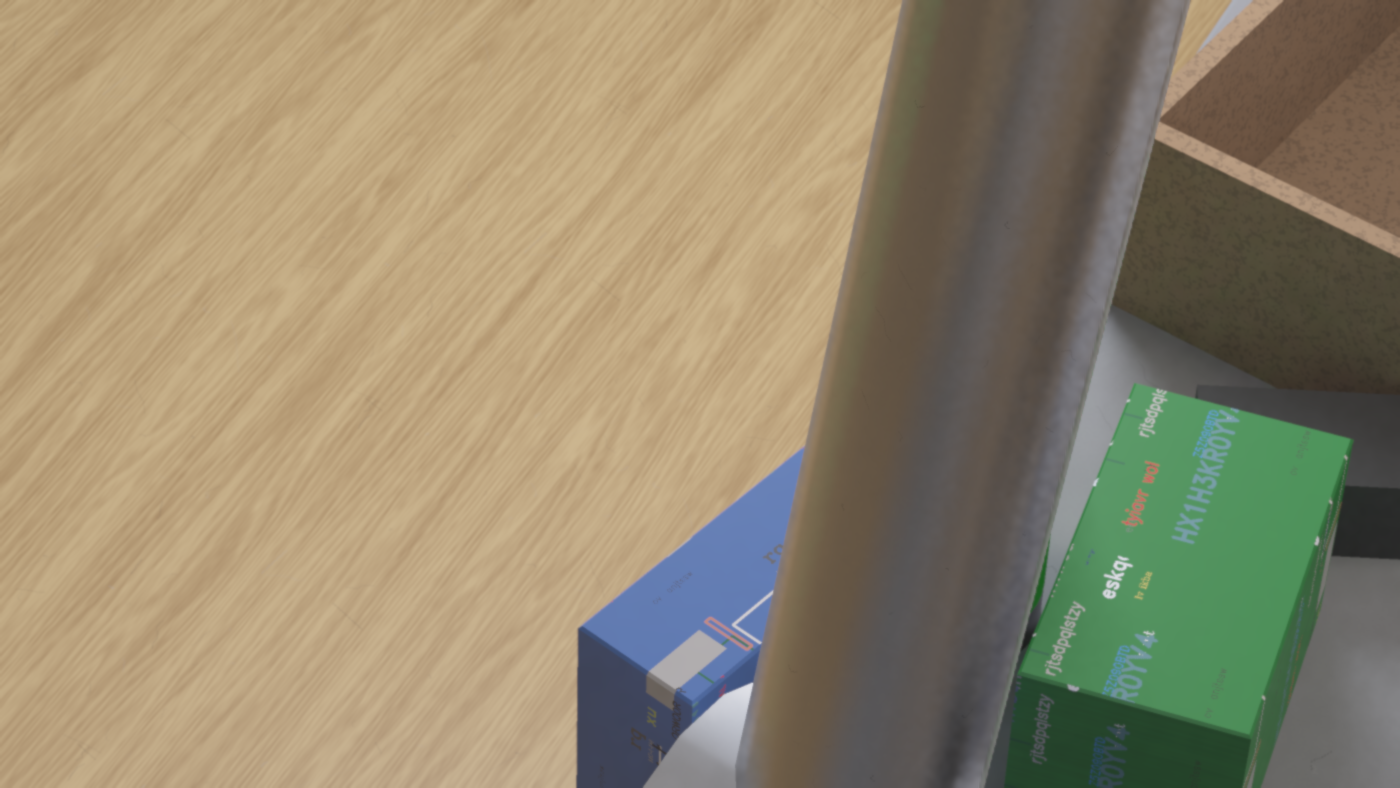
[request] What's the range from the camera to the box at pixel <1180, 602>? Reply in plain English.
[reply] The distance between the camera and the box at pixel <1180, 602> comes out to 1.16 m.
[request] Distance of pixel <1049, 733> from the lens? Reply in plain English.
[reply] The z-distance from the camera to pixel <1049, 733> is 1.15 m.
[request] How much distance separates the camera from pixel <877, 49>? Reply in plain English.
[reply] The distance from the camera to pixel <877, 49> is 2.51 m.
